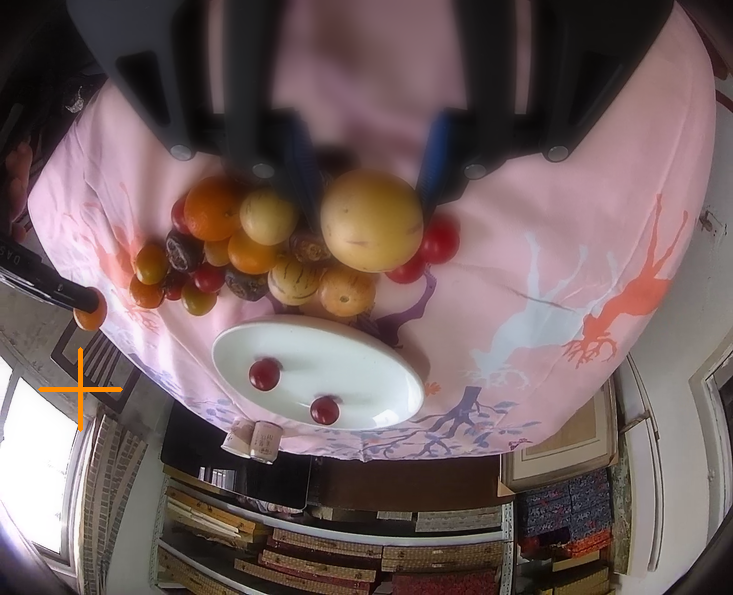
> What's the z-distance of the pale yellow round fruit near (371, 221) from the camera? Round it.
Close to 4 inches.
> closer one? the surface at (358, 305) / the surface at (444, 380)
The surface at (358, 305) is closer to the camera.
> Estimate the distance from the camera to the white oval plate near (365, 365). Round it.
It's roughly 12 inches from the lens.
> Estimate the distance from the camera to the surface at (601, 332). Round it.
That's 9 inches.
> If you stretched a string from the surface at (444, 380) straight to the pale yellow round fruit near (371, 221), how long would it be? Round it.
They're about 12 inches apart.
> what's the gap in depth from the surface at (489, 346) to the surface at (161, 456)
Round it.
Something like 33 inches.
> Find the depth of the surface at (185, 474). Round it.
About 43 inches.
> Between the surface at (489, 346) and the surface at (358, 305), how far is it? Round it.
That's roughly 6 inches.
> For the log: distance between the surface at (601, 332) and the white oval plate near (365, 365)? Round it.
roughly 11 inches
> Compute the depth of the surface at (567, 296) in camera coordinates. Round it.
The camera is 8 inches from the surface at (567, 296).
